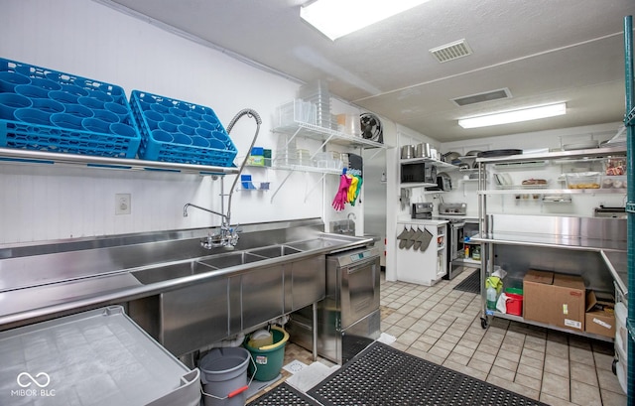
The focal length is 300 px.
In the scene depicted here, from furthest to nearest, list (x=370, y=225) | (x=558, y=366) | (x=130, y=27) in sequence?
1. (x=370, y=225)
2. (x=558, y=366)
3. (x=130, y=27)

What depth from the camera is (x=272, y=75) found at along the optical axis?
2859mm

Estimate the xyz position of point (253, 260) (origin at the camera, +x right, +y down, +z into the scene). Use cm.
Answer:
(-51, 46, 237)

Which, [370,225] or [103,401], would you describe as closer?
[103,401]

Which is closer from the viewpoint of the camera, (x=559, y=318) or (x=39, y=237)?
(x=39, y=237)

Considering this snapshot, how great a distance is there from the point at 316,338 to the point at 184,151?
1.79 metres

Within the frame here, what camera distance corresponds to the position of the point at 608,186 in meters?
2.71

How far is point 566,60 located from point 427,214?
3001 mm

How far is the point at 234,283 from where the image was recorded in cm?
182

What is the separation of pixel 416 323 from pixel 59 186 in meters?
3.21

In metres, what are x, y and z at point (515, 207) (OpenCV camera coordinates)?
(3.69, 0.09, 5.52)

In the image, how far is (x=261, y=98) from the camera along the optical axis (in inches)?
108

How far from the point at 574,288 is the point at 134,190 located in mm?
3591

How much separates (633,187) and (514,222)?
2.13 m

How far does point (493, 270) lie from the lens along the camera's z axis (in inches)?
131

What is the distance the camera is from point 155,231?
6.55 feet

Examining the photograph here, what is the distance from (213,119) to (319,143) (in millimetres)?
1459

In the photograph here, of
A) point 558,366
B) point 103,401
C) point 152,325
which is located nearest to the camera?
point 103,401

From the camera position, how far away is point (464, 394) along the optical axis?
6.21 ft

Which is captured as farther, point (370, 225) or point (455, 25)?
point (370, 225)

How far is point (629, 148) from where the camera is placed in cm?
139

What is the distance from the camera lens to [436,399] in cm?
184

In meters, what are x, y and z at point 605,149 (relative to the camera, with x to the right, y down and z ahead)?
(2.44, -0.45, 2.50)
